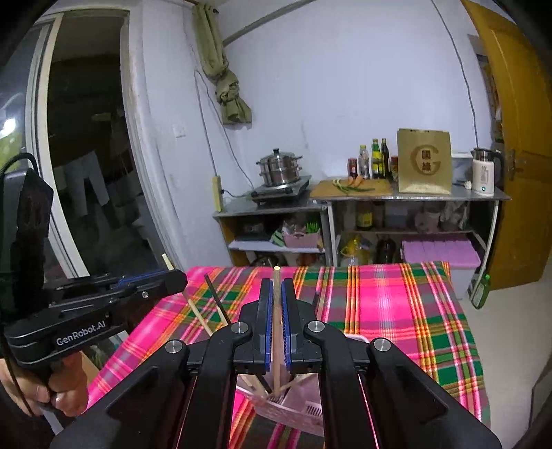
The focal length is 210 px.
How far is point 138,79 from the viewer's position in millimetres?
774

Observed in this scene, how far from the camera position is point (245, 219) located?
1473 mm

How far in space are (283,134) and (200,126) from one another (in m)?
0.59

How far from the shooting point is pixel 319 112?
1262 millimetres

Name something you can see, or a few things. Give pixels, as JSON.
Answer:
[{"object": "holder", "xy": [297, 404]}]

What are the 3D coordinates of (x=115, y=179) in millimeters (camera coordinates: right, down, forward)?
(-2158, -704, 2214)

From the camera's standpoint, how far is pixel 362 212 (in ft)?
4.30

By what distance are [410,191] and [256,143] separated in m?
1.15

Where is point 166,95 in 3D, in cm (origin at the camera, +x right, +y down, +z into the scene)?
(-63.1, -79.3, 92.9)

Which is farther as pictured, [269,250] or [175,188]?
[269,250]

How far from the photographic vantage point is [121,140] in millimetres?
2149

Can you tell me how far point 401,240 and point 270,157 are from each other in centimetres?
102.4

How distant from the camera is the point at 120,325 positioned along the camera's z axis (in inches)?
3.32

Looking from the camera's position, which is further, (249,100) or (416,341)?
(249,100)

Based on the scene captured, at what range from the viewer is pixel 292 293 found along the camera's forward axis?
10.3 cm

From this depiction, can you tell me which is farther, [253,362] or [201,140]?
[201,140]

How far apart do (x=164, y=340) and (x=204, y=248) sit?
3.070ft

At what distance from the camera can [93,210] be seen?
6.605 feet
